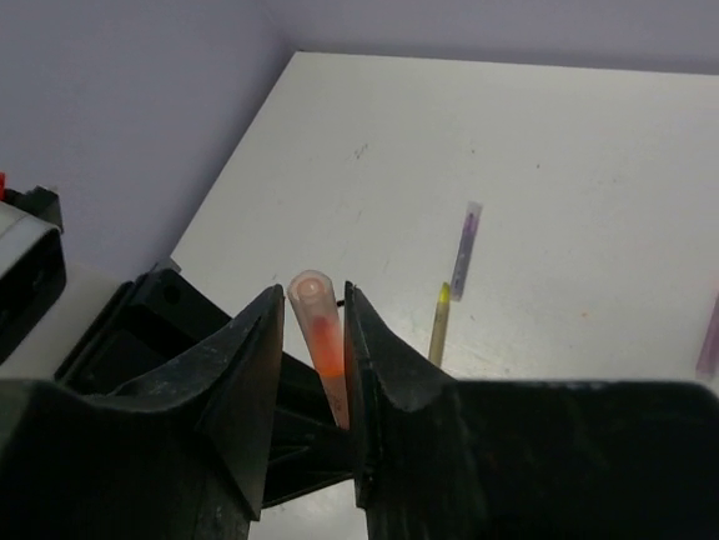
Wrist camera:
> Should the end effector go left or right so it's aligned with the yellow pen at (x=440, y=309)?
right
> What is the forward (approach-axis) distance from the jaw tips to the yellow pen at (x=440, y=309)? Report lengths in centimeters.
20.5 cm
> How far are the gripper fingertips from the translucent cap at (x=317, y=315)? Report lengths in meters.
0.006 m
